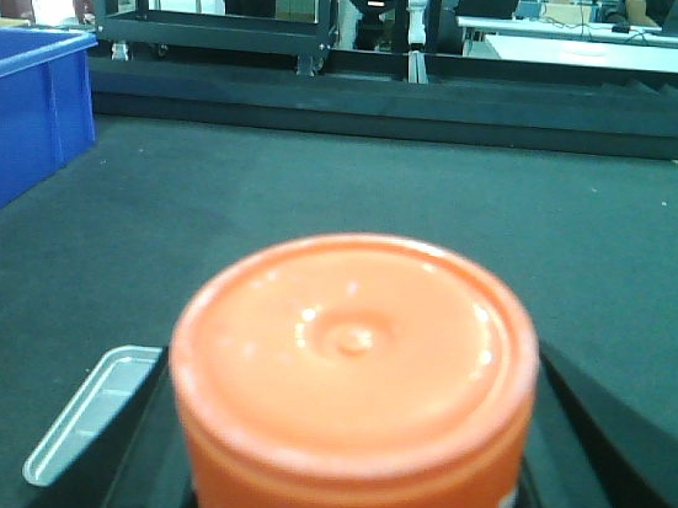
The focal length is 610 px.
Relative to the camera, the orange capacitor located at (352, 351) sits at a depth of 83 millimeters.
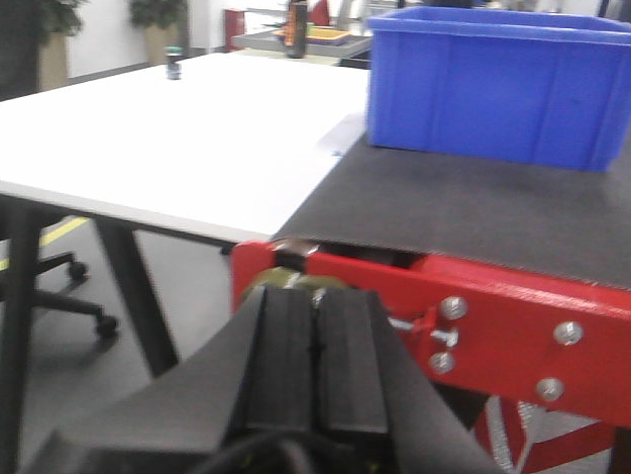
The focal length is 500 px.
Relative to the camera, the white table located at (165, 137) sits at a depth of 803 millimeters.
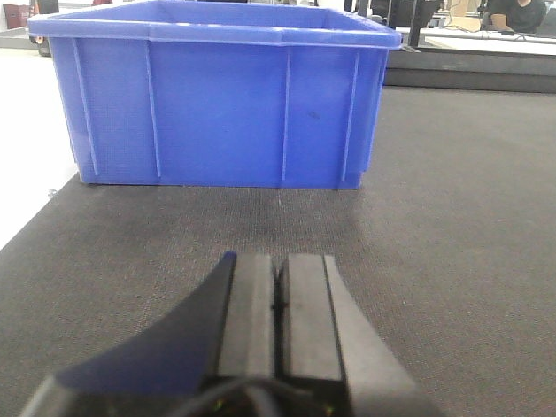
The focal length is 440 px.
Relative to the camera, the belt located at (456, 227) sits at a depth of 435 millimeters.
